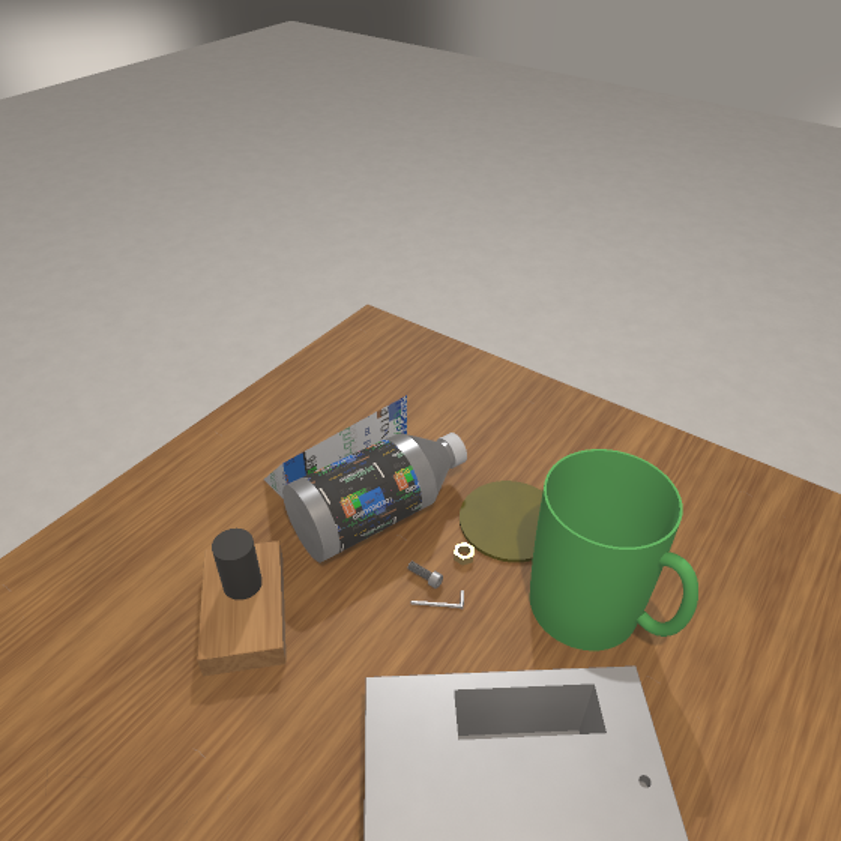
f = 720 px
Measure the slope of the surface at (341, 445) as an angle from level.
90 degrees
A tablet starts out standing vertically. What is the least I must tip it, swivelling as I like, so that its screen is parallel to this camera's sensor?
41 degrees
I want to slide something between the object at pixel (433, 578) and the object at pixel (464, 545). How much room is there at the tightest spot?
23 mm
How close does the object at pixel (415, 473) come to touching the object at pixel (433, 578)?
36 mm
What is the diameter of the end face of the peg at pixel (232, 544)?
30 mm
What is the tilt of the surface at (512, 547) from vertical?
90 degrees
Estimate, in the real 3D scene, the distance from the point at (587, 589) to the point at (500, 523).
149 mm
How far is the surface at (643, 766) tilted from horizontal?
0 degrees
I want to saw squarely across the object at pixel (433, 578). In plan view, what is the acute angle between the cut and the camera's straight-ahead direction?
35 degrees
